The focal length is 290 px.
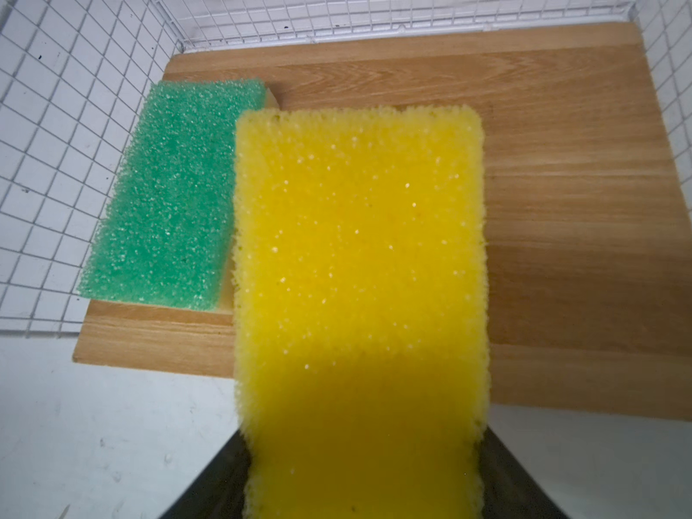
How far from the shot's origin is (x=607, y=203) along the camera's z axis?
127mm

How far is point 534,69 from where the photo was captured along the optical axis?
153mm

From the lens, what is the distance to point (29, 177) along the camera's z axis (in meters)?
0.139

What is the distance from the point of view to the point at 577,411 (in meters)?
0.110

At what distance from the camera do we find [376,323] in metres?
0.075

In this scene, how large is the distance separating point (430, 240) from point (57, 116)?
185 millimetres

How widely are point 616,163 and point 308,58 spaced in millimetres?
180

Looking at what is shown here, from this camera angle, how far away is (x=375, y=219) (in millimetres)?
76

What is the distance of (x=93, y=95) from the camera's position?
0.531ft

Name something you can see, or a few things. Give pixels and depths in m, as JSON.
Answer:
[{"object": "yellow sponge", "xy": [361, 269], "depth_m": 0.076}, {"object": "bottom board", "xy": [580, 202], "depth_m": 0.130}]

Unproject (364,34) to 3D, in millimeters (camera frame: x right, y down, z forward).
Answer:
(13, -142, 193)

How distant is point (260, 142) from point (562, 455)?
0.162 m

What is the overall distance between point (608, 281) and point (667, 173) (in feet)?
0.197

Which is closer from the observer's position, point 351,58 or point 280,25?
point 351,58

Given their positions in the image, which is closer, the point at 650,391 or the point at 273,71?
the point at 650,391

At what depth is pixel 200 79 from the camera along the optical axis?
0.196 metres

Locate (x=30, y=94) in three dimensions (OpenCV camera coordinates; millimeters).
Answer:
(-139, -68, 137)
